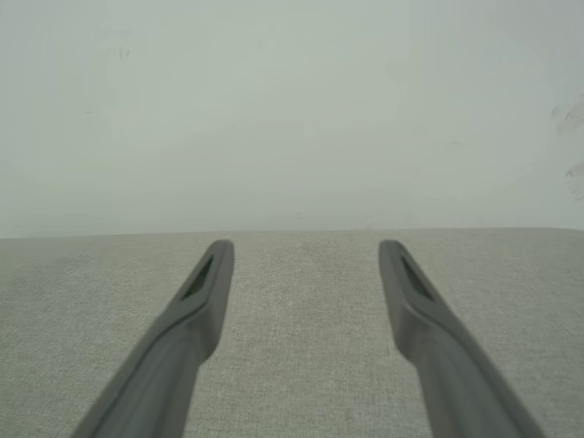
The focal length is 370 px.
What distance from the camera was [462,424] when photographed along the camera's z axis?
0.058m

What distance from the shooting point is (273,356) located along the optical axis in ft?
0.907

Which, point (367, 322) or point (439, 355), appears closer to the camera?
point (439, 355)

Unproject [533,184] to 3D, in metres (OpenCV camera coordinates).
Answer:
(0.422, -0.060, 0.616)

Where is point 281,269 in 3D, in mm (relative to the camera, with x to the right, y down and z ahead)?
(-11, 55, 394)

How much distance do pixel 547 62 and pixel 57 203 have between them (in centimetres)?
95.2

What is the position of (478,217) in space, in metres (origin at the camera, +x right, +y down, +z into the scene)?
(0.344, -0.003, 0.654)

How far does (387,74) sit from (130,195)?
541 mm

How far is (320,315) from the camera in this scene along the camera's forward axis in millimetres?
316

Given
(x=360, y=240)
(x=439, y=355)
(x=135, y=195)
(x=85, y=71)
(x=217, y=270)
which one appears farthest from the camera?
(x=135, y=195)

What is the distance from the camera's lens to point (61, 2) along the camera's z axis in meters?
0.617

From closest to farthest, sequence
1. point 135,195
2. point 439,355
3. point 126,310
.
point 439,355, point 126,310, point 135,195

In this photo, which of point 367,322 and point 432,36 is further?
point 432,36

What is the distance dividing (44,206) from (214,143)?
0.429m

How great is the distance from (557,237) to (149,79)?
2.211 ft

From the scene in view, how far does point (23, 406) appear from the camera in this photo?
254mm

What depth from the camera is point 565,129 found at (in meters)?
0.574

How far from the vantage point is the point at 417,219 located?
67.3cm

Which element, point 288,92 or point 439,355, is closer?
point 439,355

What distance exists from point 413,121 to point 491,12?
0.618 feet

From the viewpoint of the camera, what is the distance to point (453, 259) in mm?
392

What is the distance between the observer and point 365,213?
2.246 ft

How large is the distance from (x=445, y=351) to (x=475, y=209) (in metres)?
0.656
